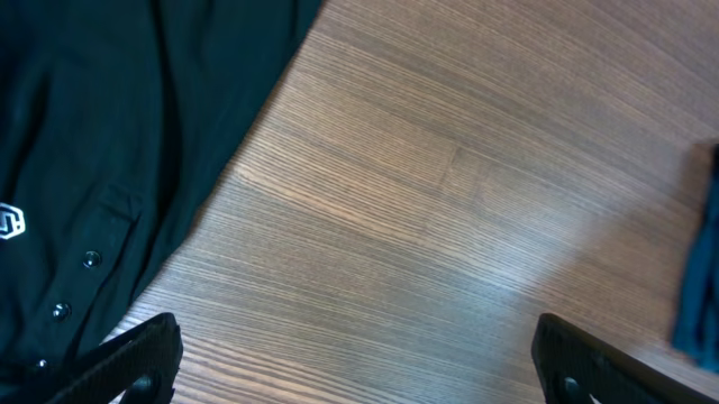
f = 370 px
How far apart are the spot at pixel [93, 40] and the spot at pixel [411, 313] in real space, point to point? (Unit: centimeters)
31 centimetres.

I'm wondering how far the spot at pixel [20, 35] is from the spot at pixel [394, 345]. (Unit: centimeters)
35 centimetres.

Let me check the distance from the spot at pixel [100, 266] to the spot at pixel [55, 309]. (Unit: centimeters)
4 centimetres.

